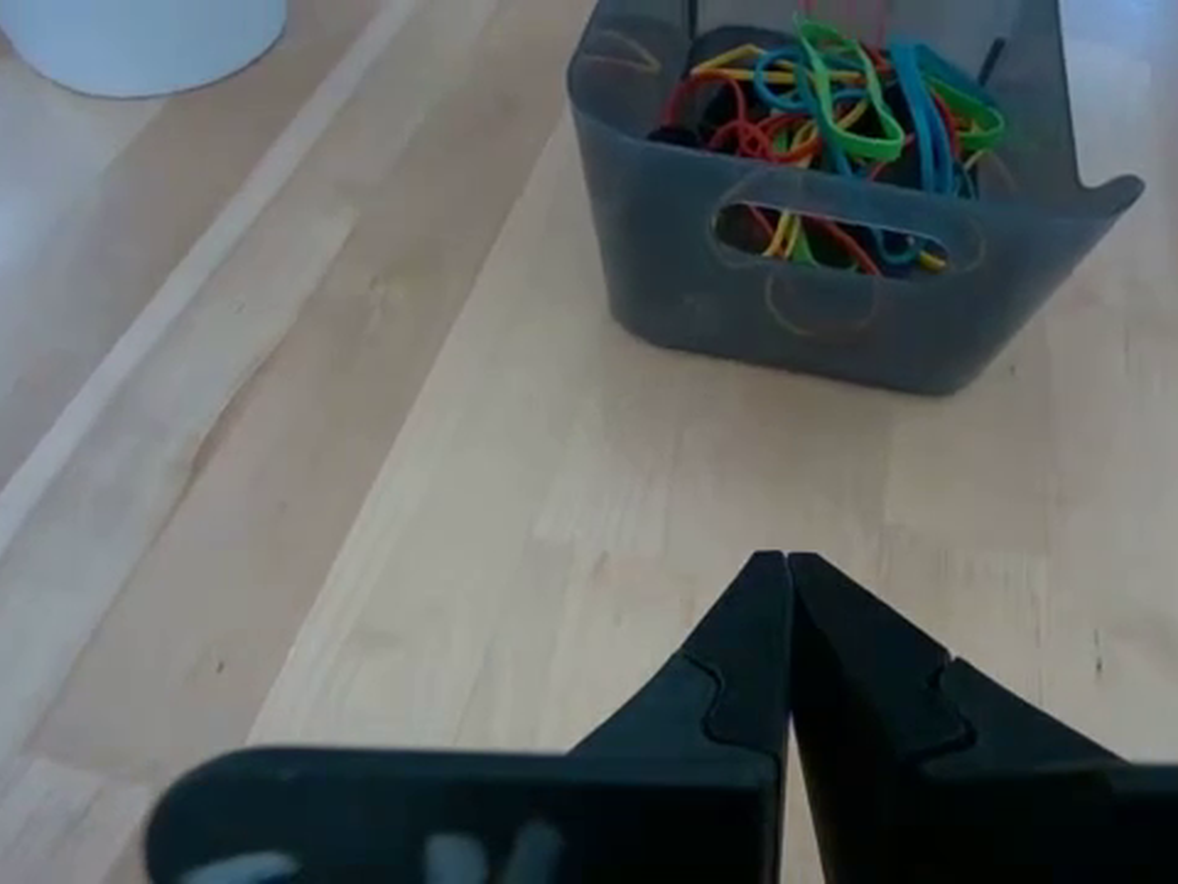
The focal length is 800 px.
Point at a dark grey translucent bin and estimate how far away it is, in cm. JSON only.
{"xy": [911, 332], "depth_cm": 21.9}
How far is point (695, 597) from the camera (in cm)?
20.8
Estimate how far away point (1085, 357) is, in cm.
25.9
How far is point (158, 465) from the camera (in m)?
0.217
